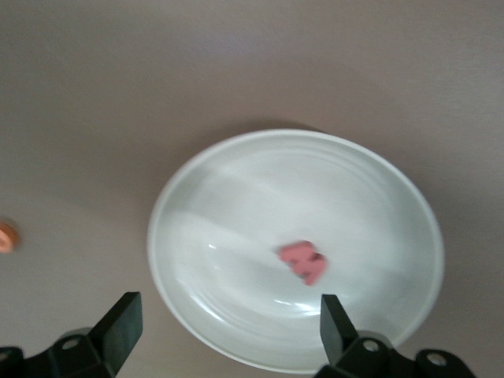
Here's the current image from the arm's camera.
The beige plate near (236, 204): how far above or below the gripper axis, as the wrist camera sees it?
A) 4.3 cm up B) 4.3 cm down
A) 4.3 cm up
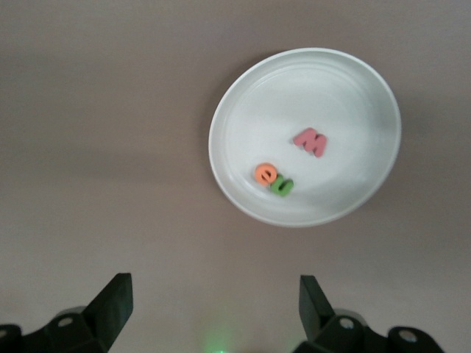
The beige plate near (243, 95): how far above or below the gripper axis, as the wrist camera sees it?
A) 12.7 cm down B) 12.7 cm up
B) 12.7 cm up
